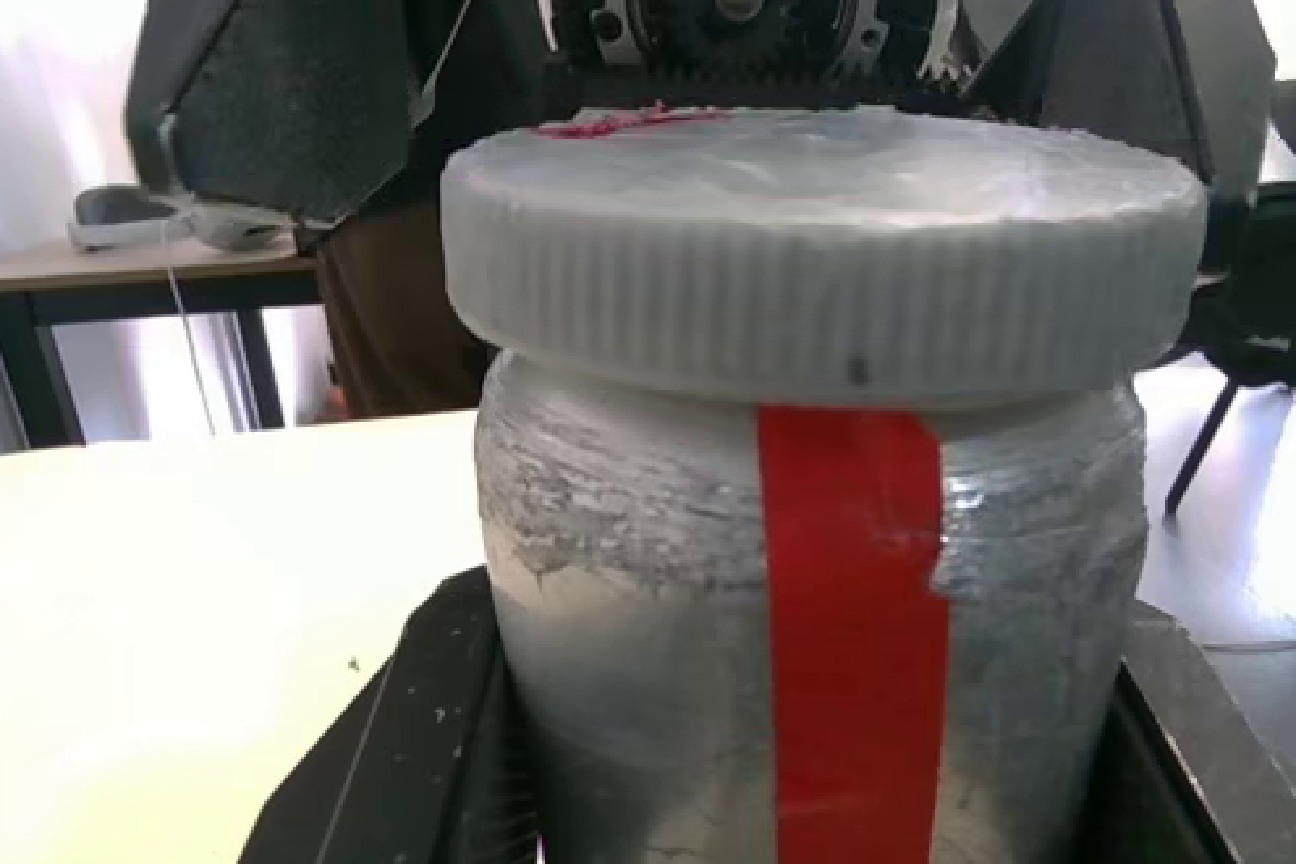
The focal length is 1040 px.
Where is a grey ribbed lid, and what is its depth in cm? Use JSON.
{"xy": [841, 255], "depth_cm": 5.3}
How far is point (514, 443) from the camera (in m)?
0.07
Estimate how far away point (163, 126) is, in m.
0.07
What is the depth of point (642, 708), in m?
0.06
